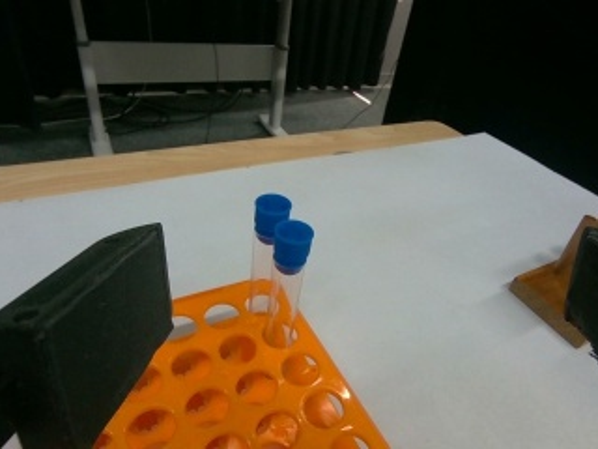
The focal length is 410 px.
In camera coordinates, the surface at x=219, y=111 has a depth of 2.084 m.
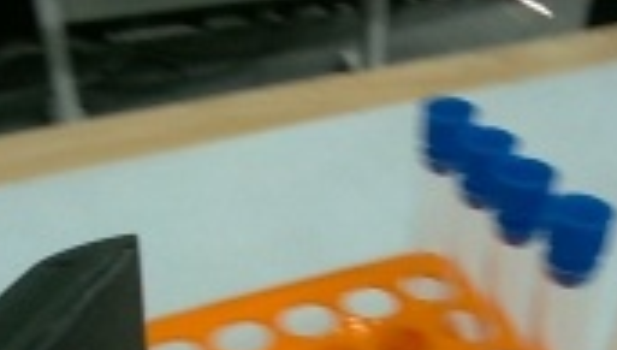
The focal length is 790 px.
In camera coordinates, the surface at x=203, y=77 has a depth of 2.066 m.
